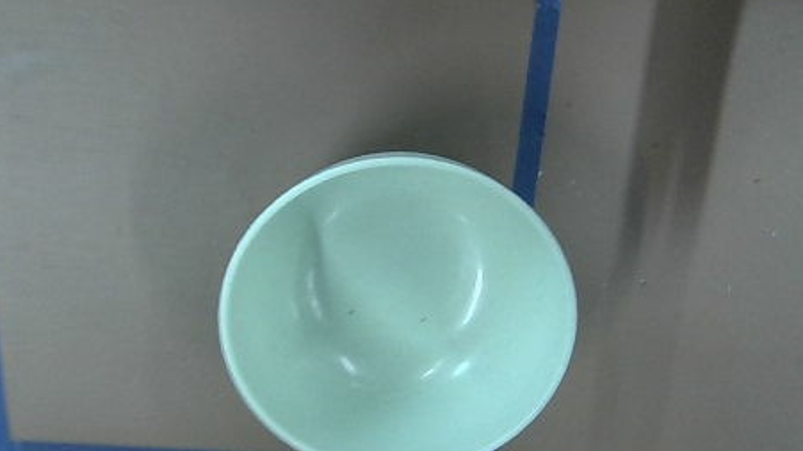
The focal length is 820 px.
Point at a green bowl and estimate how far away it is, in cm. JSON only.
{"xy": [399, 293], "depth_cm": 32.7}
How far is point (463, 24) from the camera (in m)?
0.296
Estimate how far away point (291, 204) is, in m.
0.289
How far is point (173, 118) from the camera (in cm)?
31.1
